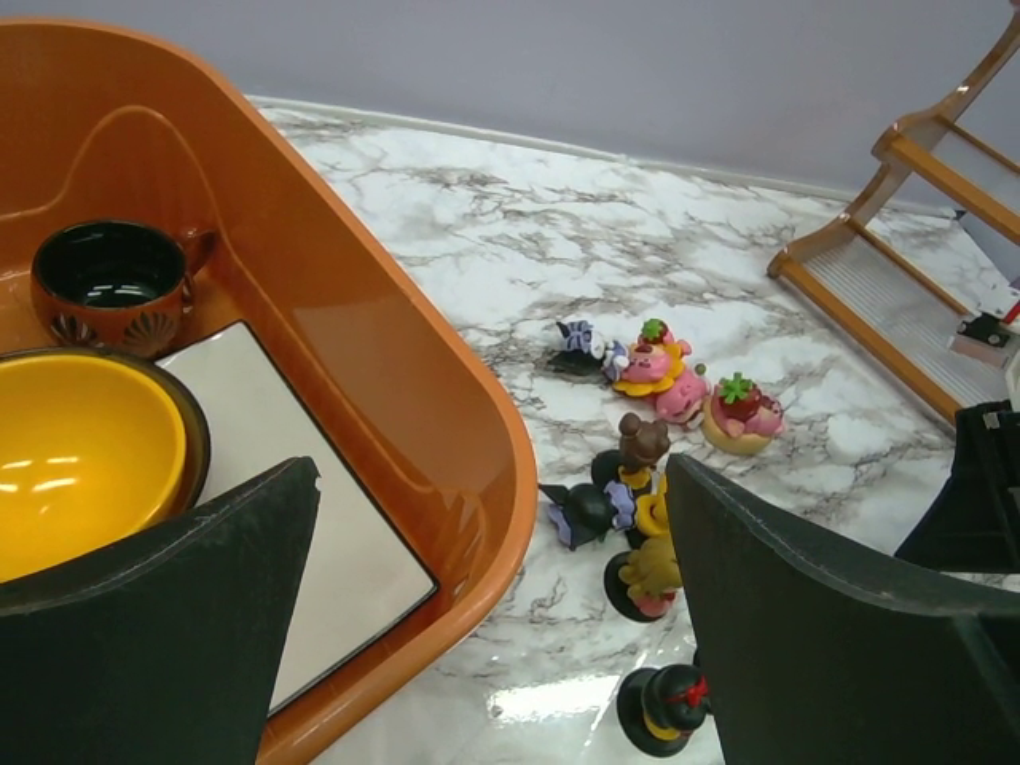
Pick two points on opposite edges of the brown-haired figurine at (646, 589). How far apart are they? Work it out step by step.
Actual size ≈ 4.7 cm
Edge pixels: (633, 550), (656, 619)
Size in pixels = √((656 - 633)² + (619 - 550)²) = 73 px
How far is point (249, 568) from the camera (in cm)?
10.9
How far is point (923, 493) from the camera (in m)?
0.522
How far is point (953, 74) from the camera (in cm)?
73.5
